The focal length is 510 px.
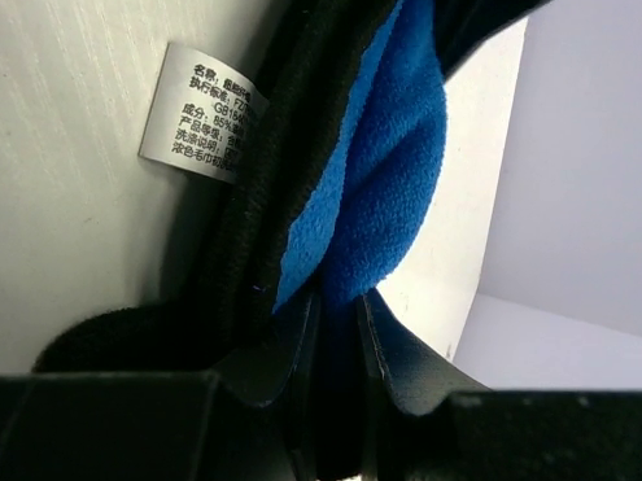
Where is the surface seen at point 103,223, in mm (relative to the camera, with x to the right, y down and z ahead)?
(-36, -3, 86)

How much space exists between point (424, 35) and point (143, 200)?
0.083 metres

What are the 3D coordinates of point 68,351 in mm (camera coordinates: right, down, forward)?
(-41, 18, 84)

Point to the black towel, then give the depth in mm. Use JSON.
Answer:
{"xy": [274, 157], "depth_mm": 105}

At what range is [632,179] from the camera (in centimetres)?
69.4

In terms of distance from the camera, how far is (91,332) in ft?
0.287

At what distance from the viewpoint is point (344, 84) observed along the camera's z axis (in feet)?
0.354

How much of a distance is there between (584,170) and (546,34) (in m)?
0.205

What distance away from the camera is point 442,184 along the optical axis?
13.90 inches

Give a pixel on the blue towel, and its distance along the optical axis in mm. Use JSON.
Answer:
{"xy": [384, 157], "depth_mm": 130}

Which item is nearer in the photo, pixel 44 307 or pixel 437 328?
pixel 44 307

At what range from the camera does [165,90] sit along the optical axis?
0.090 m

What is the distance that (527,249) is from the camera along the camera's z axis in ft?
2.764

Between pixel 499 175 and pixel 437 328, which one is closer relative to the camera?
pixel 437 328

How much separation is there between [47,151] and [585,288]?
2.973 feet

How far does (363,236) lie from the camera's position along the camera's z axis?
0.417 feet

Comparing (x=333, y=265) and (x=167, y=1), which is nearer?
(x=167, y=1)

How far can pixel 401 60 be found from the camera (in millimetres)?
126

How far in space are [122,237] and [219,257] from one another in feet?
0.064
